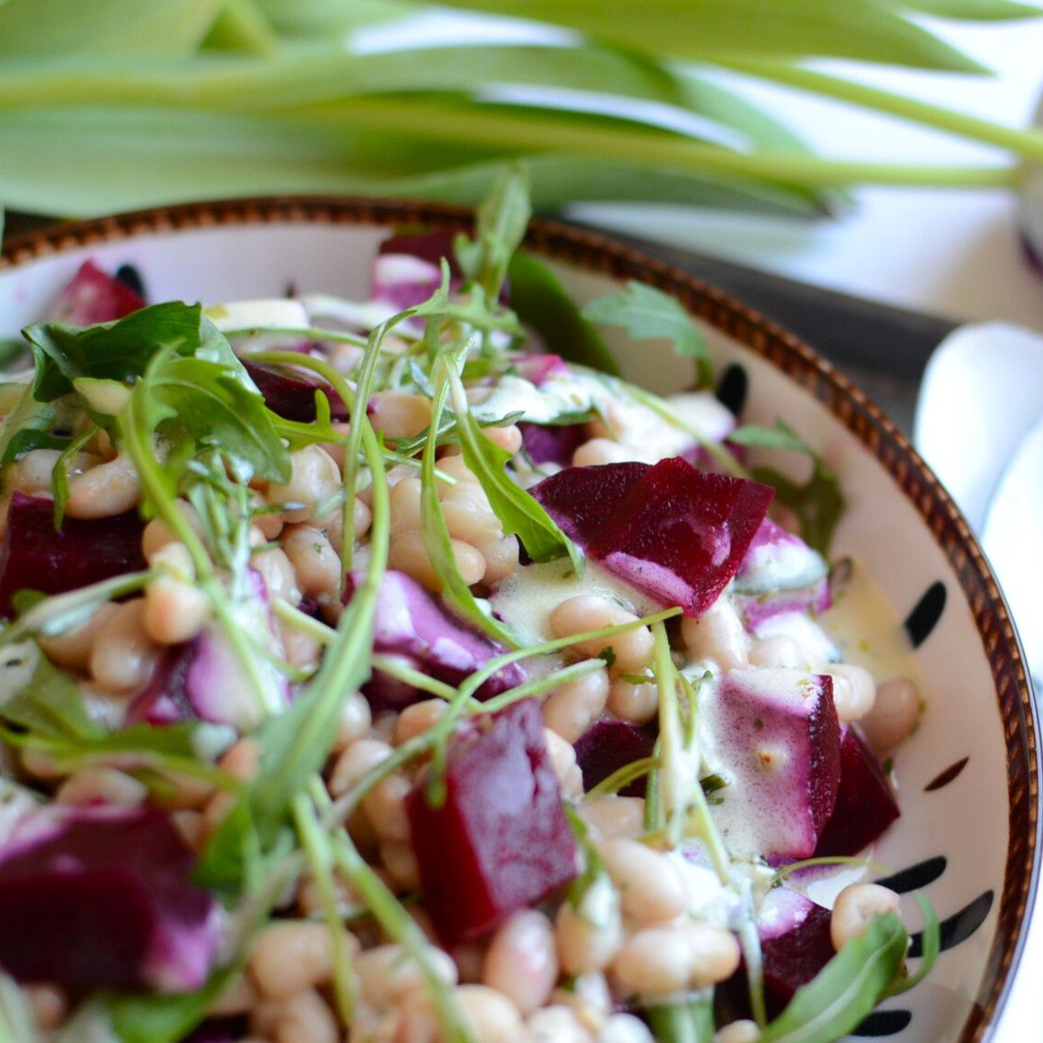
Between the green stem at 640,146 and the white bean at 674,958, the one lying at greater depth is the green stem.
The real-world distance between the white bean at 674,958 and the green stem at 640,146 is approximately 15 cm.
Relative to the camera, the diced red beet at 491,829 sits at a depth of 20 cm.
